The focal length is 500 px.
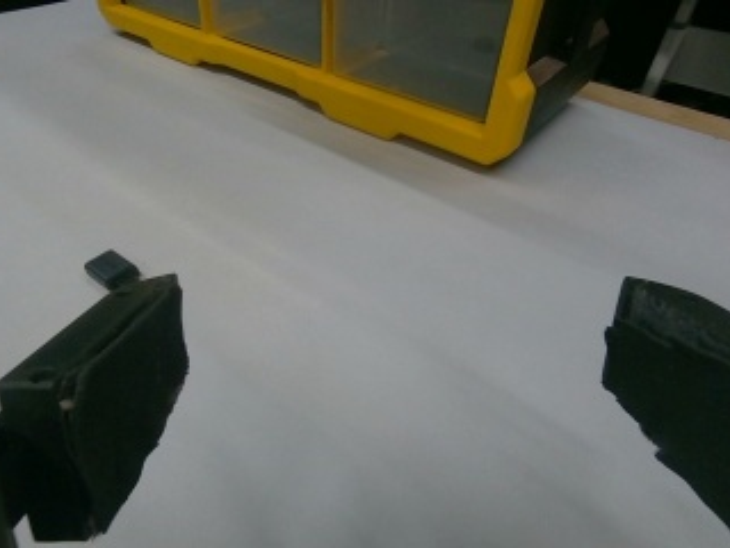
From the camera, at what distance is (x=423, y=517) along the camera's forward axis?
145mm

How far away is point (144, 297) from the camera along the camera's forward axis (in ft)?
0.257

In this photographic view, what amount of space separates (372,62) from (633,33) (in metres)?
1.398

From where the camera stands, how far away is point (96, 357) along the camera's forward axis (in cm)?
6.3

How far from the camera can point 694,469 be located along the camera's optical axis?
0.249 ft

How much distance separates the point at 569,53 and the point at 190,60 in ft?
0.920

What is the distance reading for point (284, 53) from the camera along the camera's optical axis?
0.345 metres

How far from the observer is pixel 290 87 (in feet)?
1.132

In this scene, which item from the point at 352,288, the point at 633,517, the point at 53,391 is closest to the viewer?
the point at 53,391

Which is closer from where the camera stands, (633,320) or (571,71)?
(633,320)

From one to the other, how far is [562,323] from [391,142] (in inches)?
6.42

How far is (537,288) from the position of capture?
0.221m

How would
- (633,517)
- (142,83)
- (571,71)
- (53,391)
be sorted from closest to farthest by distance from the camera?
(53,391)
(633,517)
(571,71)
(142,83)

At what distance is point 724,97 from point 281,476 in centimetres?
165.6

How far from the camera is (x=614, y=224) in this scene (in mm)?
260

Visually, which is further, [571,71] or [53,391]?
[571,71]

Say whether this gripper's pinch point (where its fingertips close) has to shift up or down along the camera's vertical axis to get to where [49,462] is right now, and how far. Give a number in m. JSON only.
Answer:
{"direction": "down", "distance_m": 0.017}

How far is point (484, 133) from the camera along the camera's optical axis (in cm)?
27.3

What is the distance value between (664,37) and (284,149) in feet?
4.780

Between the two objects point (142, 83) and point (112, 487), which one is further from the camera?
point (142, 83)

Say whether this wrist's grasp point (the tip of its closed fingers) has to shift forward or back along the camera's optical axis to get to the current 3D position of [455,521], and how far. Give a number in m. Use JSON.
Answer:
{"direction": "forward", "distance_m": 0.032}

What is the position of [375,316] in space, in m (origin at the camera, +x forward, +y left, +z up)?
(0.204, -0.004, -0.017)

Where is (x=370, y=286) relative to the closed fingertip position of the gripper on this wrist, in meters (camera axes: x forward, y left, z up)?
(0.104, 0.002, 0.001)

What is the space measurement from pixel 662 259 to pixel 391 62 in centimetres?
18.2

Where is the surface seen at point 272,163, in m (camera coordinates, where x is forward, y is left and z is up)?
(0.289, 0.054, 0.065)

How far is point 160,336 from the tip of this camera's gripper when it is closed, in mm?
50

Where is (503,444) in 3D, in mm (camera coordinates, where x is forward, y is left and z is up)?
(164, -45, -56)
